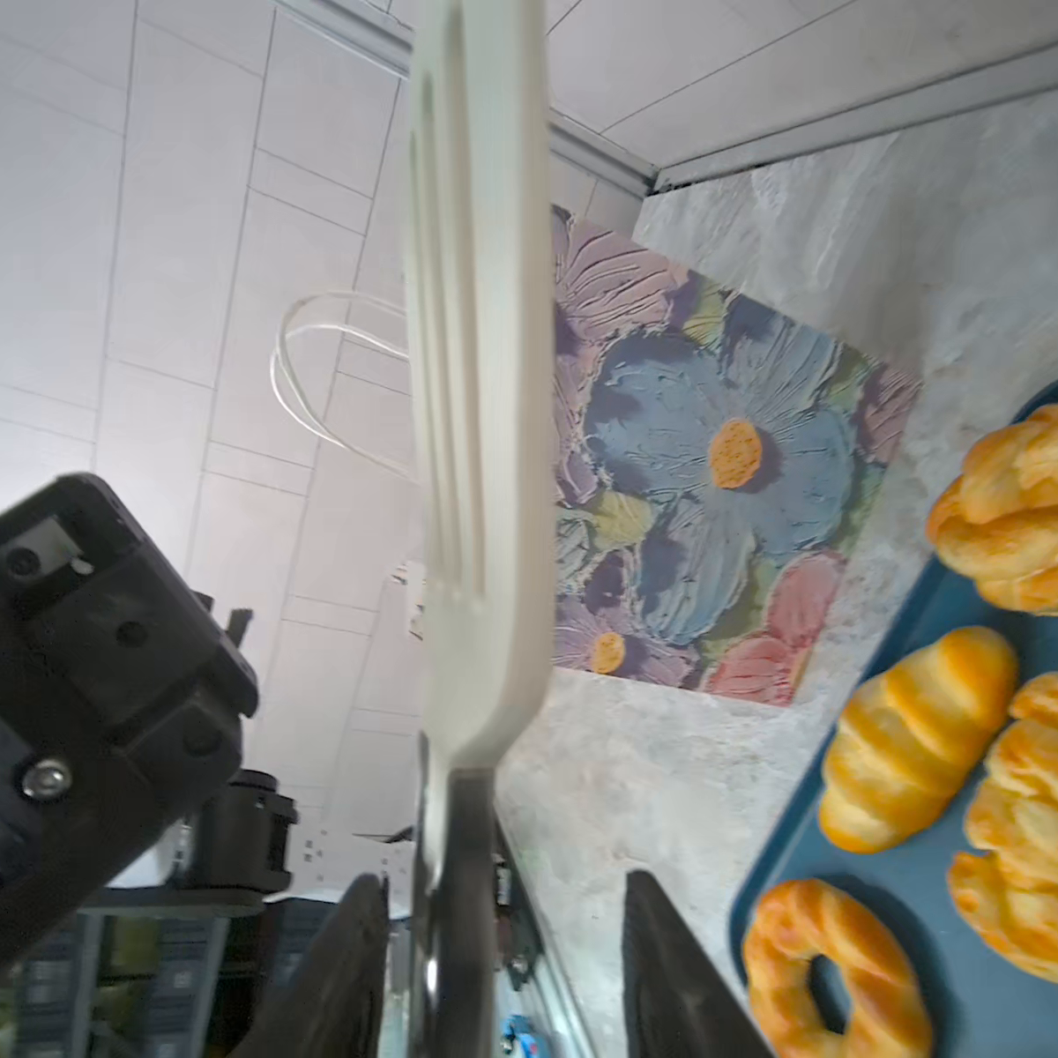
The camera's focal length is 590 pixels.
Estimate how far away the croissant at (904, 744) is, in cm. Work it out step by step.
Physical size ≈ 13.1 cm
Endpoints: (837, 846), (981, 627)
Size in the image = √((981 − 837)² + (846 − 627)²) = 262 px
Depth = focal length × physical size / size in the image = 590 × 13.1 / 262 = 29.5 cm
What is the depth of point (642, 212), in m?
0.70
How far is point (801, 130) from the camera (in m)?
0.49
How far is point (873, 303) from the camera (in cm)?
39.8
